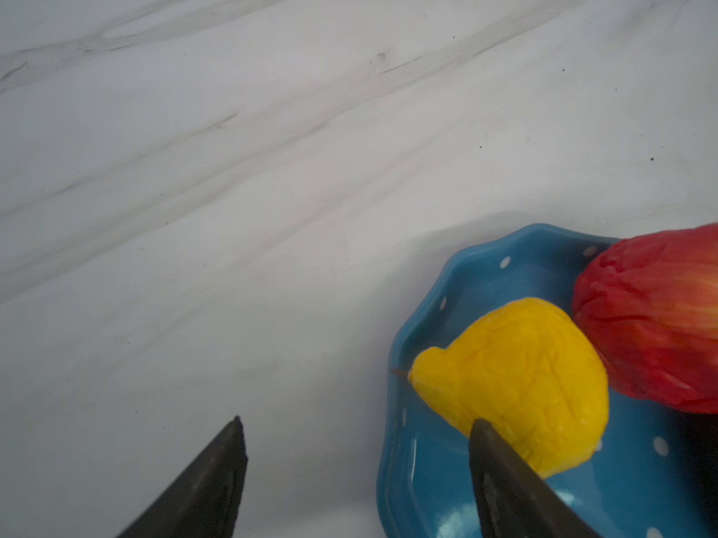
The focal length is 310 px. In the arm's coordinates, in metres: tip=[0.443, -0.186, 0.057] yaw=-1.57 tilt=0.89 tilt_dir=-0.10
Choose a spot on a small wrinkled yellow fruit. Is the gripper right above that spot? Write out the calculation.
Small wrinkled yellow fruit: pixel (512, 382)
Where the gripper would land: (346, 429)
Gap right in the picture ≈ 0.045 m
Gap up in the picture ≈ 0.015 m
Picture right, in the arm's axes = (cos(yaw), sin(yaw)) = (cos(-1.57), sin(-1.57)) = (0.001, -1.000)
Picture up, in the arm's axes = (-sin(yaw), cos(yaw)) = (1.000, 0.001)
Move = gap right · picture right + gap up · picture up = 0.045 · (0.001, -1.000) + 0.015 · (1.000, 0.001) = (0.015, -0.045) m
Target = tip + move = (0.443, -0.186) + (0.015, -0.045) = (0.458, -0.231) m
Length of the move = √(0.015² + (-0.045)²) = 0.047 m
Lined up (within 0.02 m)? 0.047 ≥ 0.02, so no
